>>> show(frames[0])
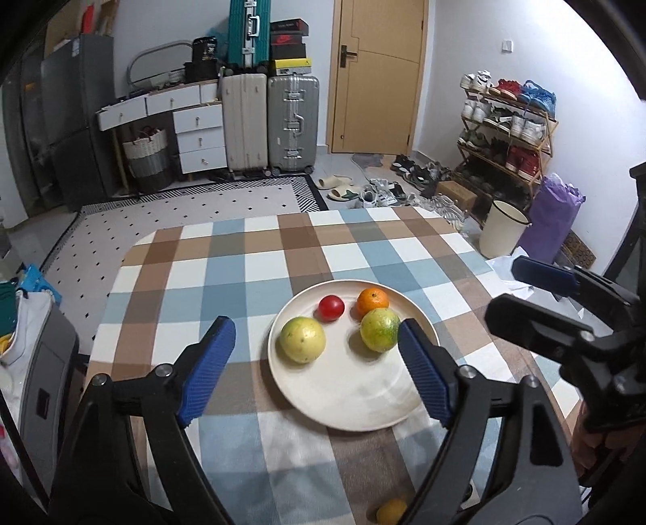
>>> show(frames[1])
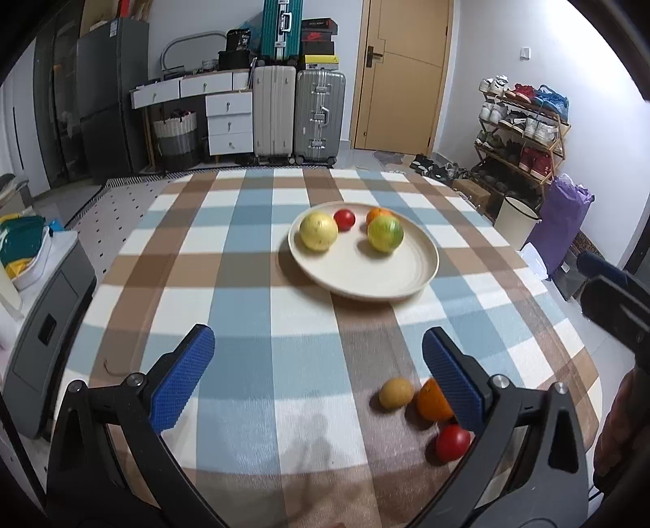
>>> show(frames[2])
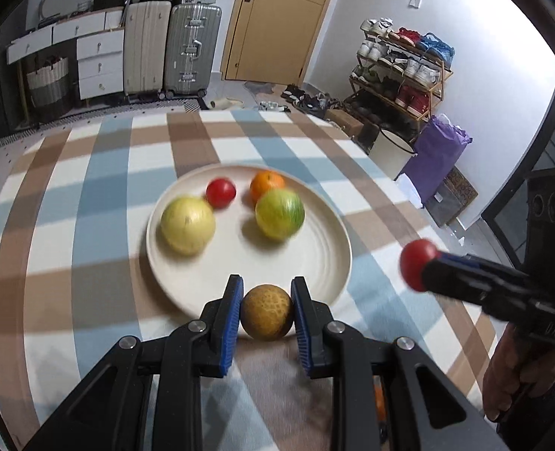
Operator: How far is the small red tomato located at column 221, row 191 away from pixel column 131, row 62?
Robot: ~1941 mm
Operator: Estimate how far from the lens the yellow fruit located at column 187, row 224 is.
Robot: Somewhere near 204 mm.
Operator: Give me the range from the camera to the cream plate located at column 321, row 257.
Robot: It's roughly 286 mm from the lens.
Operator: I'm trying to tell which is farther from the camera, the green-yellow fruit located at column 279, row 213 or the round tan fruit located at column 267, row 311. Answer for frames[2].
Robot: Probably the green-yellow fruit.
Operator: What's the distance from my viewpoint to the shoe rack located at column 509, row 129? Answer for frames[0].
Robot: It's 1163 mm away.
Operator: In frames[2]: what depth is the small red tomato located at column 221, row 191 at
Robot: Roughly 279 mm from the viewpoint.
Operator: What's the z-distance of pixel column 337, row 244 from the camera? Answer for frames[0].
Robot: I'd say 521 mm.
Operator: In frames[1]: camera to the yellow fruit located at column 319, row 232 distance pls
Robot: It's about 354 mm away.
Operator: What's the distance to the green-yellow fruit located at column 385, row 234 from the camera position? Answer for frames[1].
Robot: Its depth is about 366 mm.
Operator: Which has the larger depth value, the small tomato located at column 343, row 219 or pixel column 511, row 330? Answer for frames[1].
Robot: I think the small tomato located at column 343, row 219.
